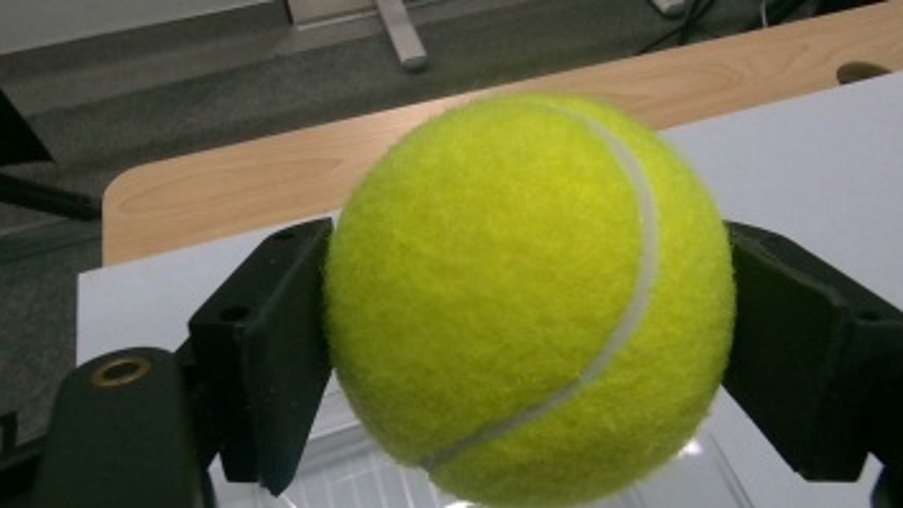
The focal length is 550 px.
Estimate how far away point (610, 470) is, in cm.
8.5
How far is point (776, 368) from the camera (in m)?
0.09
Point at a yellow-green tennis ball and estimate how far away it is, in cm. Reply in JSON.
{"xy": [531, 264], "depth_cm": 7.7}
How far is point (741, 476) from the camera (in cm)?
23.4
